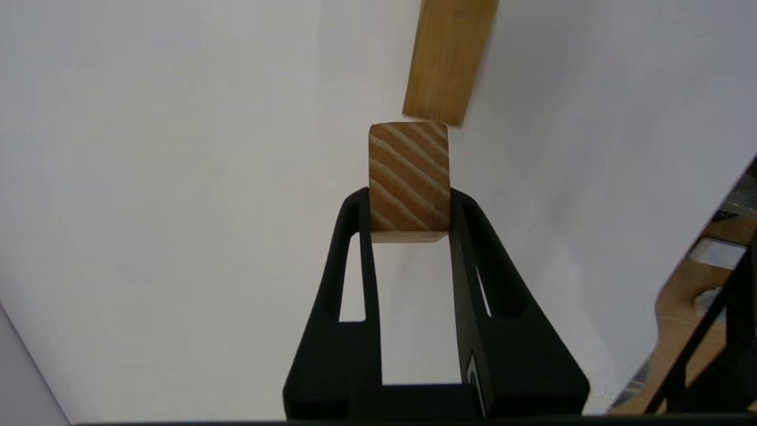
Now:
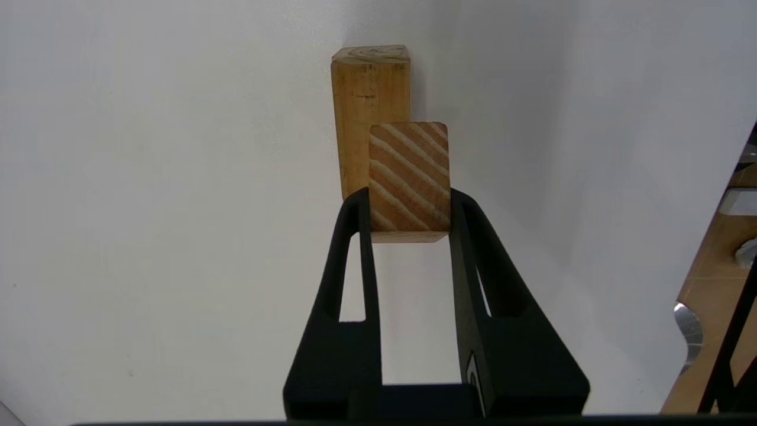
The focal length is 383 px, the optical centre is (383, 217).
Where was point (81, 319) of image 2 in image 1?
[95, 200]
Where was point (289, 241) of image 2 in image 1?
[325, 158]
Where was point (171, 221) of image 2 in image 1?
[216, 114]
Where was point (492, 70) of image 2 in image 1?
[560, 27]
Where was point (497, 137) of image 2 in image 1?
[546, 93]
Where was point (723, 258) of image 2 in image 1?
[683, 301]
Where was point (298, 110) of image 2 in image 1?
[373, 27]
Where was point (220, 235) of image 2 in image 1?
[261, 138]
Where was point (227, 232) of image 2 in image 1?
[268, 137]
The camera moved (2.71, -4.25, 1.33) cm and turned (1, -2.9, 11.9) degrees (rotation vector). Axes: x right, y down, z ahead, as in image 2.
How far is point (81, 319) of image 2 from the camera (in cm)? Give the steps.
In image 1: (95, 200)
Lens distortion: small
Corrected for the turn = (95, 200) rotated by (-1, 2.9, -11.9) degrees = (127, 263)
Disparity in y = 263 - 319 = -56 px
Pixels from centre = 263 - 217 = 46 px
Depth = (focal length * move down - pixels from centre * move ahead) / disparity = (383 * (-4.25) - 46 * 1.33) / (-56) = (-1627.75 - 61.18) / (-56) = -1688.93 / (-56) = 30.2 cm
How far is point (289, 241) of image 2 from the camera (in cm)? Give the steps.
In image 1: (325, 158)
Lens distortion: small
Corrected for the turn = (325, 158) rotated by (-1, 2.9, -11.9) degrees = (335, 176)
Disparity in y = 176 - 241 = -65 px
Pixels from centre = 176 - 217 = -41 px
Depth = (focal length * move down - pixels from centre * move ahead) / disparity = (383 * (-4.25) - (-41) * 1.33) / (-65) = (-1627.75 - (-54.53)) / (-65) = -1573.22 / (-65) = 24.2 cm
